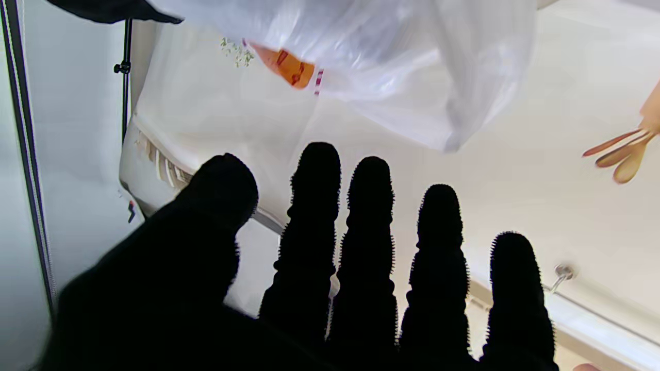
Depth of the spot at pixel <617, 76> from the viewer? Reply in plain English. Looks like 342 mm.
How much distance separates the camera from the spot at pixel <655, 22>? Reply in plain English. Somewhere near 318 mm.
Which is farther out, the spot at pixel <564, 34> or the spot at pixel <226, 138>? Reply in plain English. The spot at pixel <226, 138> is the farther one.
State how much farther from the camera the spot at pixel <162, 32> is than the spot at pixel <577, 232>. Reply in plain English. My estimate is 322 mm.
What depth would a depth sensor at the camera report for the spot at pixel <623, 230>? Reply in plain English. Around 354 mm.
